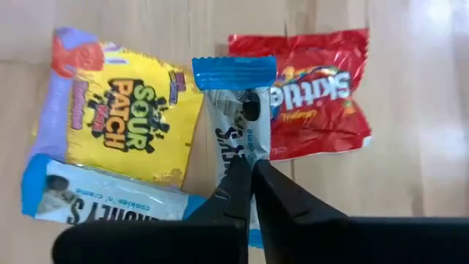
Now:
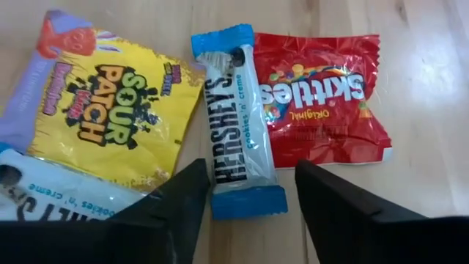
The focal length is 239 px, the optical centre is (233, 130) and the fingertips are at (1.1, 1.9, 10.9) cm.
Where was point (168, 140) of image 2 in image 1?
[179, 144]
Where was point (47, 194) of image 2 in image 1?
[91, 195]
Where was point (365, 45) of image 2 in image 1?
[354, 39]
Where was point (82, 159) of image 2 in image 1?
[110, 163]
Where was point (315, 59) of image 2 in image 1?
[306, 59]
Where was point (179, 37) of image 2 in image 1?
[179, 40]
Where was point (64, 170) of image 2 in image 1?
[99, 175]
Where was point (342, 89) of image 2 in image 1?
[329, 90]
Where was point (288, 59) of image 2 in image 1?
[280, 60]
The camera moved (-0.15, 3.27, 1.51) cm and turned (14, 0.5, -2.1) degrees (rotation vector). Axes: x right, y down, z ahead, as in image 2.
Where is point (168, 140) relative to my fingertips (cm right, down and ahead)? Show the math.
Same point in image 1: (179, 144)
Lens distortion: small
Without the rotation = (179, 144) rotated by (-14, -0.5, 2.1) degrees = (173, 203)
Disparity in y = 203 - 140 = 63 px
Pixels from centre = 203 - 130 = 73 px
Depth = (focal length × move down - pixels from centre × move ahead) / disparity = (239 × 3.27 - 73 × 1.51) / 63 = (781.53 - 110.23) / 63 = 671.3 / 63 = 10.7 cm
Right of the camera = (x - centre x) × depth / focal length = (168 - 233) × 10.7 / 239 = -2.9 cm
Down from the camera = (y - centre y) × depth / focal length = (140 - 130) × 10.7 / 239 = 0.4 cm
Offset = (right, down, depth) - fingertips = (-2.9, 0.4, 10.7) - (1.1, 1.9, 10.9) = (-4.0, -1.5, -0.2) cm
Between the fingers? maybe
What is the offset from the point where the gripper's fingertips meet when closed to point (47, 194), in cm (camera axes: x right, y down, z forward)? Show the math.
Same point in image 1: (91, 195)
Lens distortion: small
Without the rotation = (91, 195) rotated by (-14, -0.5, 2.1) degrees = (70, 258)
Disparity in y = 258 - 194 = 64 px
Pixels from centre = 258 - 130 = 128 px
Depth = (focal length × move down - pixels from centre × move ahead) / disparity = (239 × 3.27 - 128 × 1.51) / 64 = (781.53 - 193.28) / 64 = 588.25 / 64 = 9.2 cm
Right of the camera = (x - centre x) × depth / focal length = (47 - 233) × 9.2 / 239 = -7.2 cm
Down from the camera = (y - centre y) × depth / focal length = (194 - 130) × 9.2 / 239 = 2.5 cm
Offset = (right, down, depth) - fingertips = (-7.2, 2.5, 9.2) - (1.1, 1.9, 10.9) = (-8.3, 0.6, -1.7) cm
Between the fingers? no
